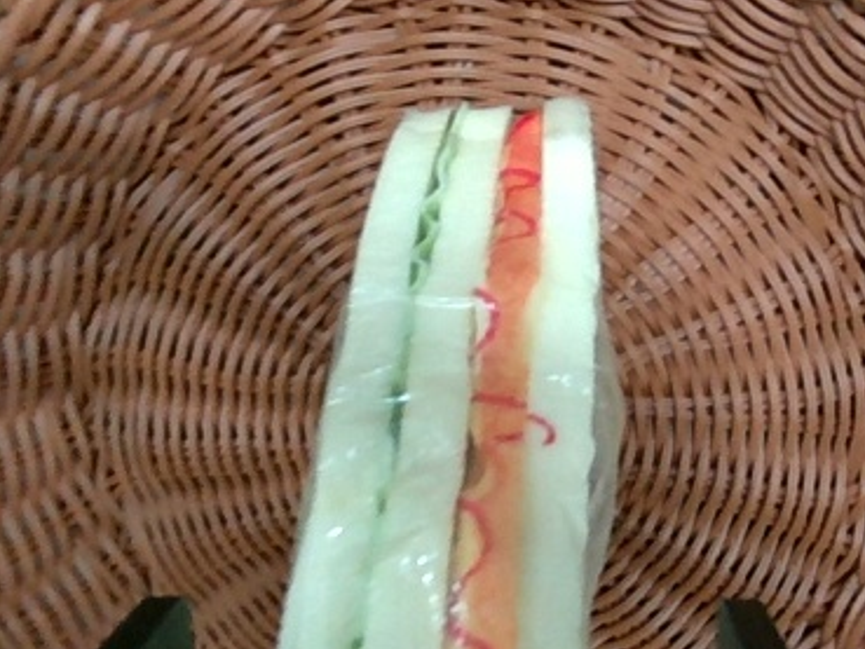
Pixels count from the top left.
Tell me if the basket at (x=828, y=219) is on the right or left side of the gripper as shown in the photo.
Right
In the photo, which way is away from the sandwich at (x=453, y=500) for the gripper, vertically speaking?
Down
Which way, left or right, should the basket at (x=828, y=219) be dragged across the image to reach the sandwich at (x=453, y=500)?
Left
